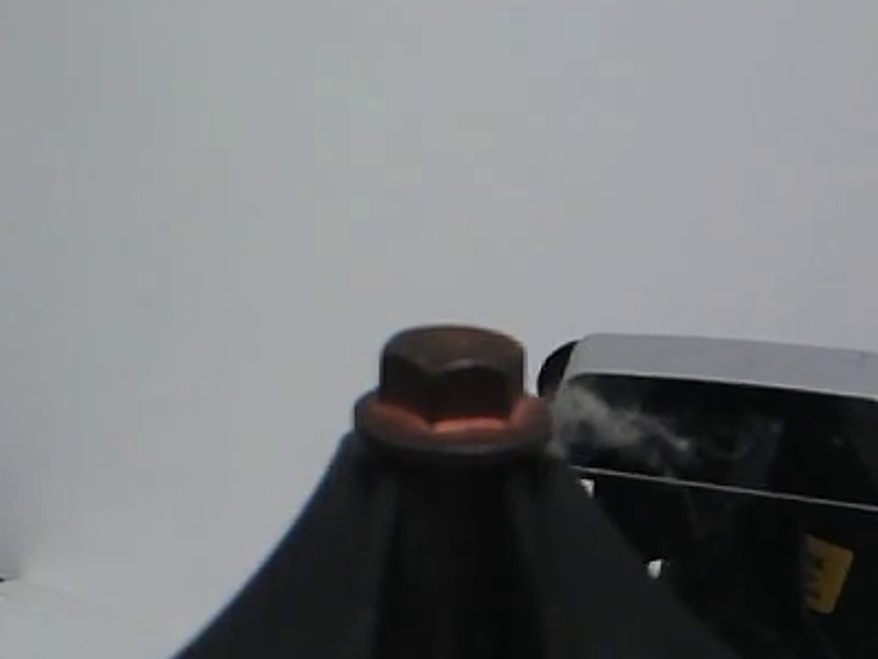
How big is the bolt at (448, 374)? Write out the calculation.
Real span ≈ 1.4 cm
Opposite edges: (380, 374), (524, 374)
Span in the image = 524 - 380 = 144 px
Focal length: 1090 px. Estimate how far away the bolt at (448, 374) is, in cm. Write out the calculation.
Depth = focal length × real span / span in the image = 1090 × 1.4 / 144 = 10.6 cm
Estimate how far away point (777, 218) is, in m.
0.582
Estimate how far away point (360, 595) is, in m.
0.083
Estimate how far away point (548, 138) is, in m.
0.610
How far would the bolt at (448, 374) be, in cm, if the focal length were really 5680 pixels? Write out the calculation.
Depth = focal length × real span / span in the image = 5680 × 1.4 / 144 = 55.2 cm
